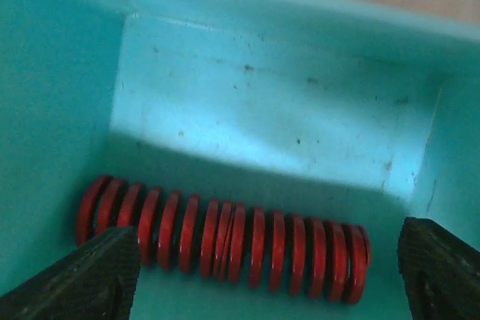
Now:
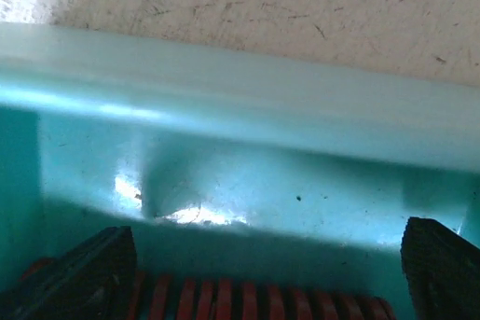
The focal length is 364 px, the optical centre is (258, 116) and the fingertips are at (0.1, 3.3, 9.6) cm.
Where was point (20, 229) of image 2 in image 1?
[95, 151]
